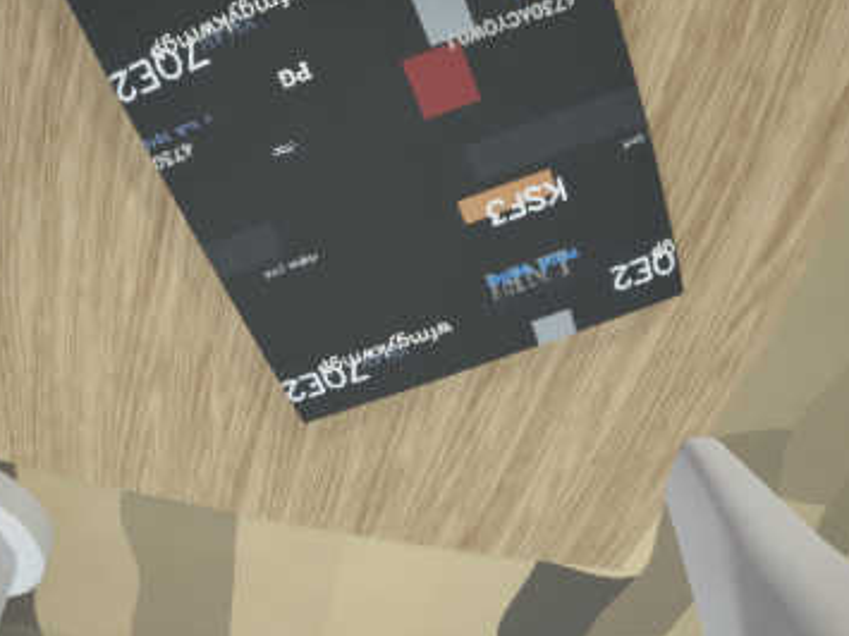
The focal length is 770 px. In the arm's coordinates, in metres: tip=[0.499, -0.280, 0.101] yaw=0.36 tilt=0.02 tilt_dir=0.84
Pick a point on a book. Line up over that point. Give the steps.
Book: pixel (364, 53)
Where the gripper would land: (326, 95)
Error right in the image: about 0.013 m
Error up in the image: about 0.014 m
Image right, in the arm's axes = (cos(yaw), sin(yaw)) = (cos(0.36), sin(0.36)) = (0.936, 0.352)
Image up, in the arm's axes = (-sin(yaw), cos(yaw)) = (-0.352, 0.936)
Move = error right * image right + error up * image up = 0.013 * (0.936, 0.352) + 0.014 * (-0.352, 0.936) = (0.007, 0.018) m
Target = tip + move = (0.499, -0.280) + (0.007, 0.018) = (0.506, -0.262) m
Length of the move = sqrt(0.007^2 + 0.018^2) = 0.019 m
Lined up already (within 0.02 m)? 0.019 < 0.02, so yes
